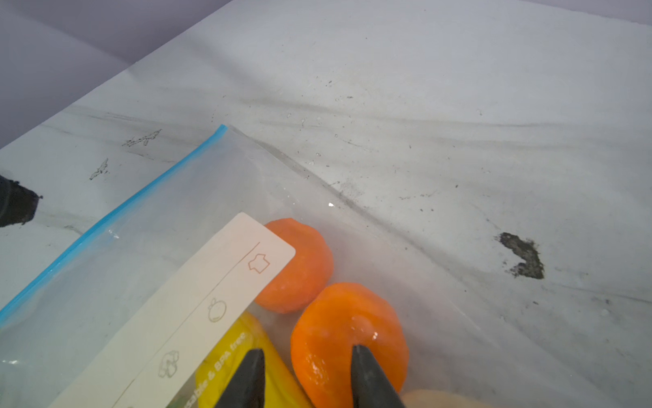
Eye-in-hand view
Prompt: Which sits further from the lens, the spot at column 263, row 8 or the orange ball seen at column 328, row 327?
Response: spot at column 263, row 8

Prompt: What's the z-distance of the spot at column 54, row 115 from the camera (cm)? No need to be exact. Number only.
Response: 36

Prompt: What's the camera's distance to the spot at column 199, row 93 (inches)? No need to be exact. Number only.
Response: 13

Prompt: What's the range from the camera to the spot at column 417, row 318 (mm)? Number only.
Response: 176

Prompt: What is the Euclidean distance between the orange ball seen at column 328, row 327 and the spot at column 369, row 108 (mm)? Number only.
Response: 209

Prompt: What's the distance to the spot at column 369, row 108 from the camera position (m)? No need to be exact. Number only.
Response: 0.28

